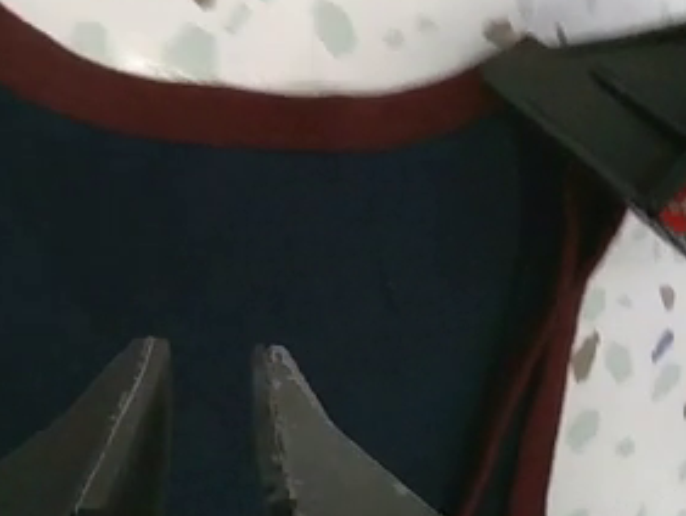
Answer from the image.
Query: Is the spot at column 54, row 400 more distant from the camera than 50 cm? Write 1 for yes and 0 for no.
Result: 0
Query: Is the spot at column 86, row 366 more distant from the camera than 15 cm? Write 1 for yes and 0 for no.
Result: 1
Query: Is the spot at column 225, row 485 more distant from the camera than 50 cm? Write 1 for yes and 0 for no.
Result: 0
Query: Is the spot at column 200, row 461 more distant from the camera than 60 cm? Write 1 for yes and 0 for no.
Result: 0
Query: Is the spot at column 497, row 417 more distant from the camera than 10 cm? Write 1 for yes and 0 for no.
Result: 1
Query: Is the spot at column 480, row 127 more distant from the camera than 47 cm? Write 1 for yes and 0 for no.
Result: 0
